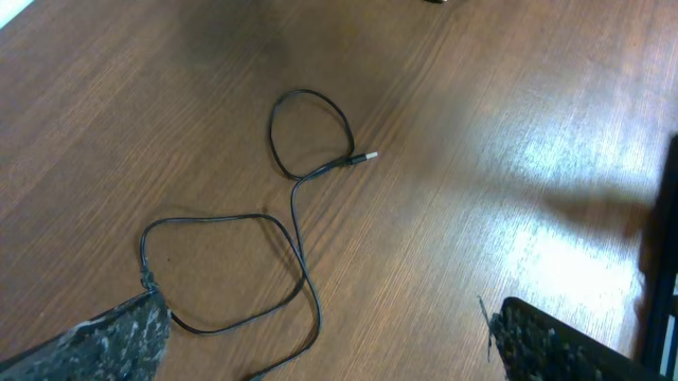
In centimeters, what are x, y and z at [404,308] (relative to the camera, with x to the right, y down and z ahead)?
(6.1, 11.2, 32.8)

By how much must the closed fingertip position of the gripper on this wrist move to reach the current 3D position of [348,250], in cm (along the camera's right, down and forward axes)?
(0.9, 2.4, 24.2)

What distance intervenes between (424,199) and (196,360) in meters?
0.26

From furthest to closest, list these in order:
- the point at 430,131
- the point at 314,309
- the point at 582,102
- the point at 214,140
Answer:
the point at 582,102 → the point at 430,131 → the point at 214,140 → the point at 314,309

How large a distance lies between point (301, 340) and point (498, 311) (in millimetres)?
194

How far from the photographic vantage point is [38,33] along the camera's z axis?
1.205 feet

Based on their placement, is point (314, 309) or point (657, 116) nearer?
point (314, 309)

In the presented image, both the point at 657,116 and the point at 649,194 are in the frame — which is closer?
the point at 649,194

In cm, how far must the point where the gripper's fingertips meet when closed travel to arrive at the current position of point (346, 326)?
24.0

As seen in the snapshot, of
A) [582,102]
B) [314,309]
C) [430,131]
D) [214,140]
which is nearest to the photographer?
[314,309]

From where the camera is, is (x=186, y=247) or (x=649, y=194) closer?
(x=186, y=247)

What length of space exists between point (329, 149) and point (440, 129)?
0.13 m

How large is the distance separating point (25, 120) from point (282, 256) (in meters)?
0.29

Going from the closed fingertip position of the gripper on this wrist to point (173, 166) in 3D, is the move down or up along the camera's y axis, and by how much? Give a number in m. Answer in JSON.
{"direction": "up", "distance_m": 0.058}

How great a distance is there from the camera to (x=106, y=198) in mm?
325

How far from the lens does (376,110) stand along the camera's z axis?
1.274 feet

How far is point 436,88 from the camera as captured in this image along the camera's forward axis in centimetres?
40.7

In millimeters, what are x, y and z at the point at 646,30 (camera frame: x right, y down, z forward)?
(432, -227, 481)

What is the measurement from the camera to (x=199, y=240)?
32.4 cm

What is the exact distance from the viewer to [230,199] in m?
0.34

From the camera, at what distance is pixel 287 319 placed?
31.3 centimetres

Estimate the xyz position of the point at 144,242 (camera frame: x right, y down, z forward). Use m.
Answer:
(-0.181, 0.048, 0.316)

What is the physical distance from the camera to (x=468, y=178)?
14.86 inches

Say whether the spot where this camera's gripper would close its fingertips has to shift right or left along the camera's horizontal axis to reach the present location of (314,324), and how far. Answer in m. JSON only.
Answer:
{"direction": "left", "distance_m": 0.023}

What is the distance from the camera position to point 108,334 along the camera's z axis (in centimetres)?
7.0

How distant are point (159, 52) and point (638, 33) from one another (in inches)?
24.75

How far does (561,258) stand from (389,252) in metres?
0.19
